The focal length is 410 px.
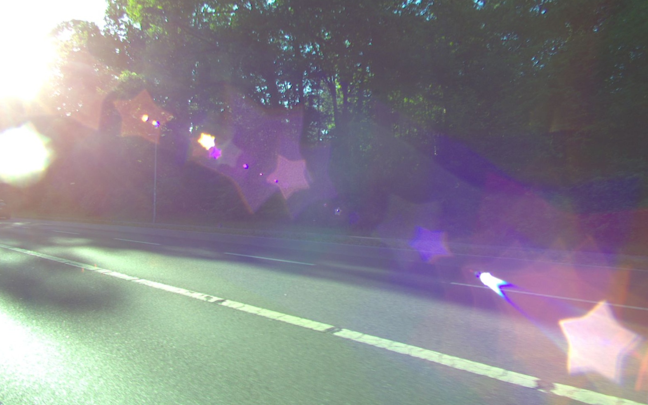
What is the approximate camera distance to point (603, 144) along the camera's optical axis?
14819 millimetres

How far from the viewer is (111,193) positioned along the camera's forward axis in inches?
1348

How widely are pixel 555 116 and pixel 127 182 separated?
29.7 metres

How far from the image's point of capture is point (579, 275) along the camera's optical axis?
719 cm

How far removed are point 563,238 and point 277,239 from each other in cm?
894

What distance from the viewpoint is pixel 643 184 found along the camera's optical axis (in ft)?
41.0

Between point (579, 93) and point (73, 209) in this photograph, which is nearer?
point (579, 93)

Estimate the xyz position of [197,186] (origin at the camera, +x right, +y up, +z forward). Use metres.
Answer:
(-9.14, 1.15, 29.25)

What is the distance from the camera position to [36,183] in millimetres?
44929

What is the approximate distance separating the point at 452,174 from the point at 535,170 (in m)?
3.11

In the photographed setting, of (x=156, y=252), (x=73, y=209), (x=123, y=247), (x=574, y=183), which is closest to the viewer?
(x=156, y=252)

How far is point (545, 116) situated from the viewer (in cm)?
1833

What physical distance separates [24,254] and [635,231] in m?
17.1

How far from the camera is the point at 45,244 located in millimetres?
13525

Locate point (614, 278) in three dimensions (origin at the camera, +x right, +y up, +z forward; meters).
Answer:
(4.67, -1.18, 6.87)

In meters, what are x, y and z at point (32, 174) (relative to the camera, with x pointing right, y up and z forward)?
(-33.75, 3.15, 46.12)

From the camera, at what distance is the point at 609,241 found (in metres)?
12.4

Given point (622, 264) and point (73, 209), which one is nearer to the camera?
point (622, 264)

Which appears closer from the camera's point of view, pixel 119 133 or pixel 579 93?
pixel 579 93

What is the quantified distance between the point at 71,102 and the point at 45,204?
13538 millimetres

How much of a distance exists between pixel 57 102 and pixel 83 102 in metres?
8.12

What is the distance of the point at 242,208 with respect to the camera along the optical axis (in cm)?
2426

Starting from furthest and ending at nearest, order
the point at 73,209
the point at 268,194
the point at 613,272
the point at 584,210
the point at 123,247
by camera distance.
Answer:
the point at 73,209 → the point at 268,194 → the point at 584,210 → the point at 123,247 → the point at 613,272
